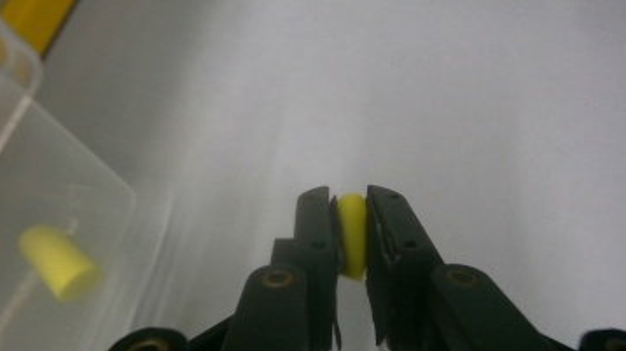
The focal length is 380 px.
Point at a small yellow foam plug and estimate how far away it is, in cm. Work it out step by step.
Pixel: (67, 269)
Opposite edges: (25, 230), (86, 291)
Apparent size = √((86 − 25)² + (291 − 230)²) = 86 px
True size ≈ 2.5 cm
Depth = focal length × true size / apparent size = 380 × 2.5 / 86 = 11.0 cm
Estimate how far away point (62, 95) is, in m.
0.162
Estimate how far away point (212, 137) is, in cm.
15.7
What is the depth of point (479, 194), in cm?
15.1
